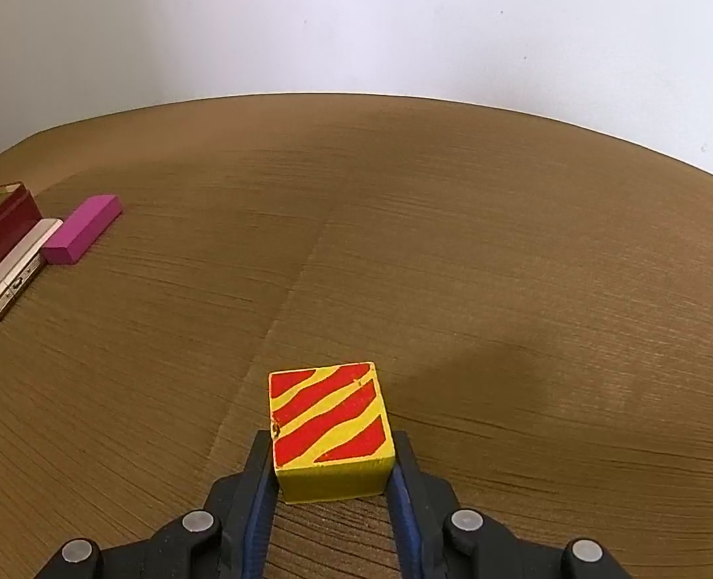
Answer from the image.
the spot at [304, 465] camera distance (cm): 9.2
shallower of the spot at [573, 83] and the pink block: pink block
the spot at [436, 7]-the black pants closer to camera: black pants not visible
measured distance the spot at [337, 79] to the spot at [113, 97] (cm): 34.9
